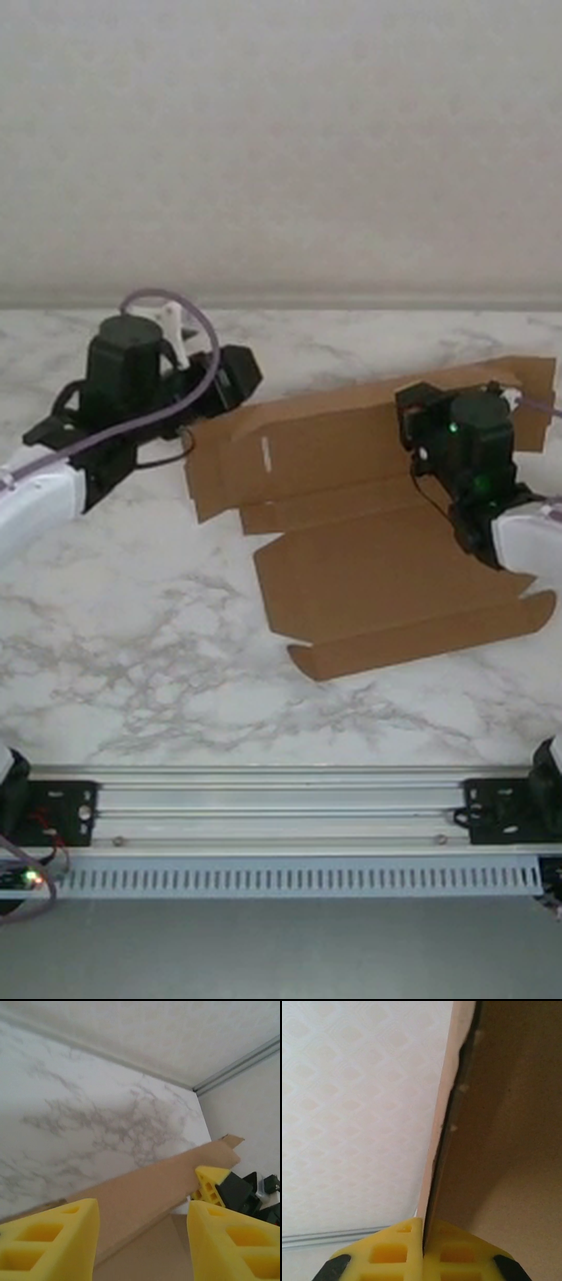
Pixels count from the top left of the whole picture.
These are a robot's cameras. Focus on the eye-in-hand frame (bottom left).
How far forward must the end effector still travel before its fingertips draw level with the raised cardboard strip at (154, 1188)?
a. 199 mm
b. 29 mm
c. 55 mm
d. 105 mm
d.
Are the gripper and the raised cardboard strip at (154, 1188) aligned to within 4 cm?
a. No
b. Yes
a.
